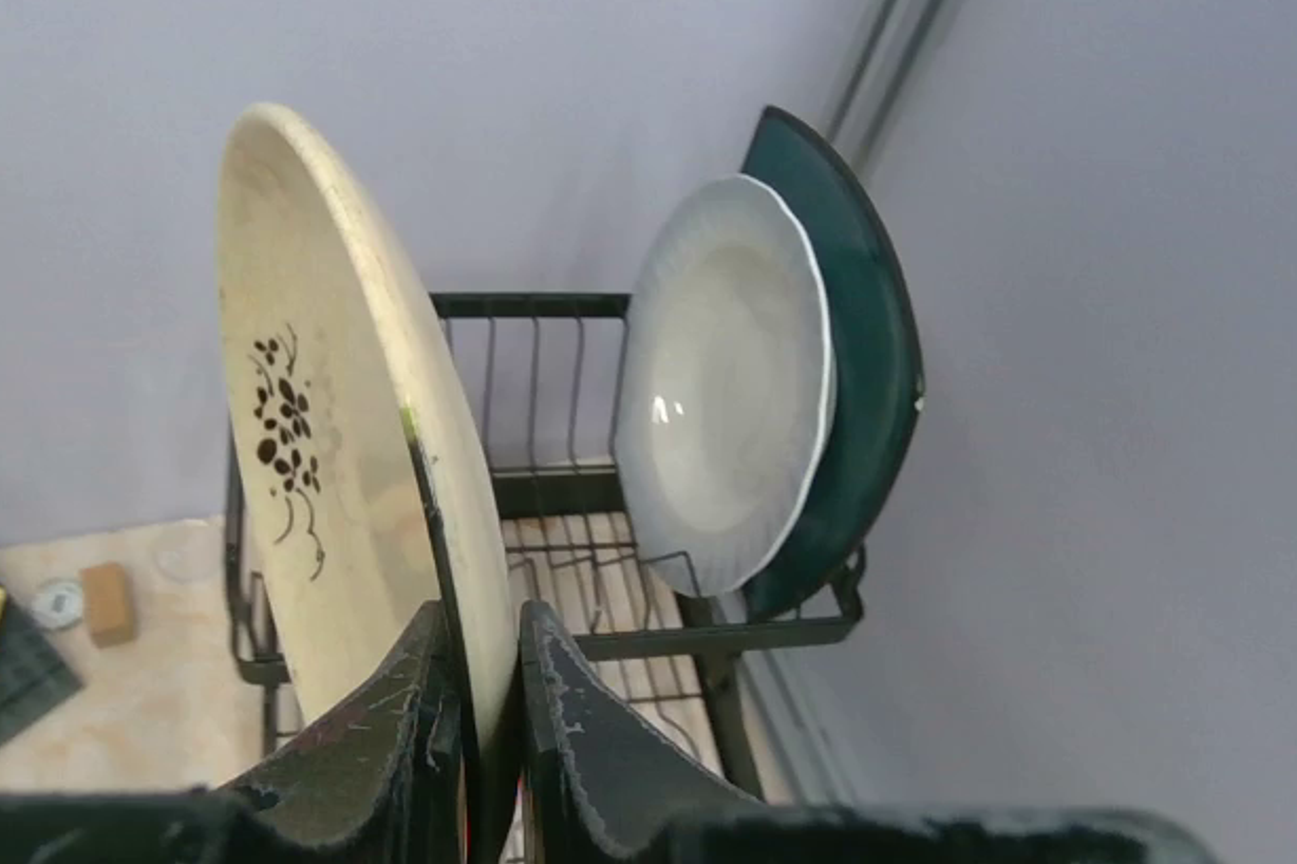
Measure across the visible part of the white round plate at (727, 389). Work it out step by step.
True size ≈ 17.2 cm
Opposite edges: (705, 594), (751, 178)
Apparent size = √((751 − 705)² + (594 − 178)²) = 419 px
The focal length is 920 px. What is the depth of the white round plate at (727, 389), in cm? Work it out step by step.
Depth = focal length × true size / apparent size = 920 × 17.2 / 419 = 37.8 cm
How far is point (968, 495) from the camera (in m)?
0.490
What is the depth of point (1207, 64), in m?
0.341
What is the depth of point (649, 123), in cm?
51.1
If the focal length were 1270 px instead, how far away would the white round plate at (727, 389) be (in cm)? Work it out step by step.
Depth = focal length × true size / apparent size = 1270 × 17.2 / 419 = 52.1 cm
